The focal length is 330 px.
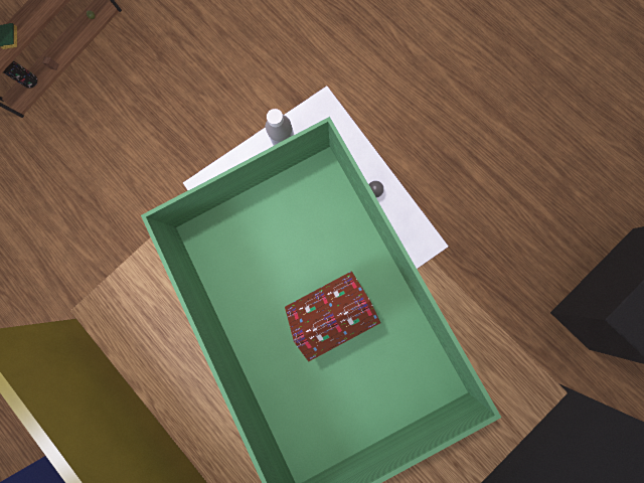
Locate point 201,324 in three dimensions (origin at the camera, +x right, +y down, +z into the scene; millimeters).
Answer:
(-223, 154, 618)

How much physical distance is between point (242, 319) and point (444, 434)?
0.43 metres

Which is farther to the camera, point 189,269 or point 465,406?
point 189,269

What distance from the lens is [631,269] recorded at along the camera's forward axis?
1.31 meters

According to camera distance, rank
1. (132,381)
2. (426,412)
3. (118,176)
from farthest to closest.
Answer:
(118,176) → (132,381) → (426,412)

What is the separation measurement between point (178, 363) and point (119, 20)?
201.6 centimetres

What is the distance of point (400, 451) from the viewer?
1.924 feet

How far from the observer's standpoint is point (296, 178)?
2.422 ft

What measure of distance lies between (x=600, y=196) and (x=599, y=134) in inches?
12.19

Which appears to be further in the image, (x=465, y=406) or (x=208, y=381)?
(x=208, y=381)

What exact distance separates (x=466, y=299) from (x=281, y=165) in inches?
18.82

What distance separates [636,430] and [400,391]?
1.170 feet

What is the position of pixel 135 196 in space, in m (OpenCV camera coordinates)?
(-0.946, -0.227, 1.691)

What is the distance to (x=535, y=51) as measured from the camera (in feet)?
5.51

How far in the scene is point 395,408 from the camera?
26.23 inches

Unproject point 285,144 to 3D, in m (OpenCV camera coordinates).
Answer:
(-0.069, -0.183, 0.629)

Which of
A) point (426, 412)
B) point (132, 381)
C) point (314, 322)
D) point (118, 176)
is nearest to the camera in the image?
point (314, 322)

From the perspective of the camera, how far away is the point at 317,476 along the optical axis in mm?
650

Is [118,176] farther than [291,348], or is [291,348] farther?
[118,176]

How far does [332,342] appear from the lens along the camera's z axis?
60.7cm

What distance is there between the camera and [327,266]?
710mm

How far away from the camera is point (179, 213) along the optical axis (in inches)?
26.83

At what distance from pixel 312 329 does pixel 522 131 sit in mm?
1602
